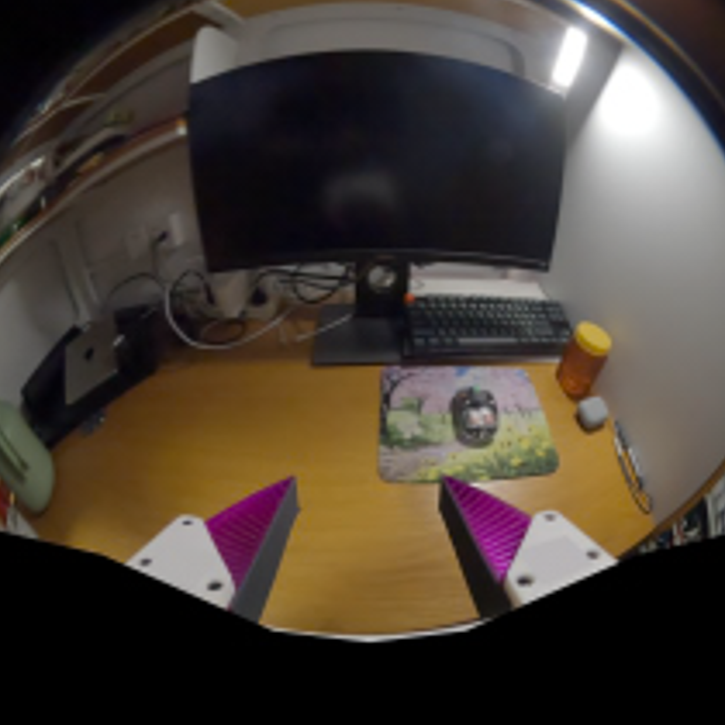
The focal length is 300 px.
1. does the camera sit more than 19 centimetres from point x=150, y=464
yes
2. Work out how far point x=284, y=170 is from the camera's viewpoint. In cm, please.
roughly 32.9 centimetres
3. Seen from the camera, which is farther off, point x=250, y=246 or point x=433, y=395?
point x=433, y=395
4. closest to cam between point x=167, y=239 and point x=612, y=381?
point x=612, y=381
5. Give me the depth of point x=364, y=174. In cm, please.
roughly 33.9 centimetres
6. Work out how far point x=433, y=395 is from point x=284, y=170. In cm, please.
roughly 39.5 centimetres
